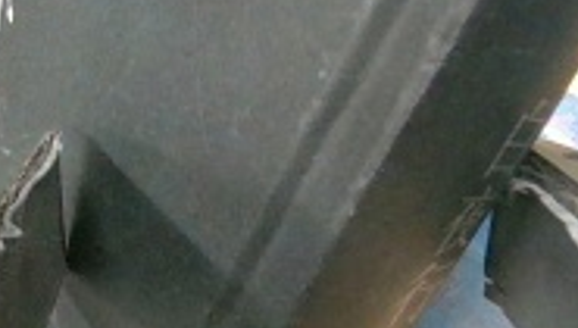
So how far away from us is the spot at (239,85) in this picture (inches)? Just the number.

2.8

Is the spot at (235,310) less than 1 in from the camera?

nope

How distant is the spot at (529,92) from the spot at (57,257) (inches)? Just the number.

2.3

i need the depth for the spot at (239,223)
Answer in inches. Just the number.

2.9

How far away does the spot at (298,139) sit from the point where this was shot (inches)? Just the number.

2.7

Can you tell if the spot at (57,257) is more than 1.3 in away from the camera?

yep

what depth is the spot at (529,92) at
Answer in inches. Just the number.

2.6

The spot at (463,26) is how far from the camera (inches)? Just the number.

2.6

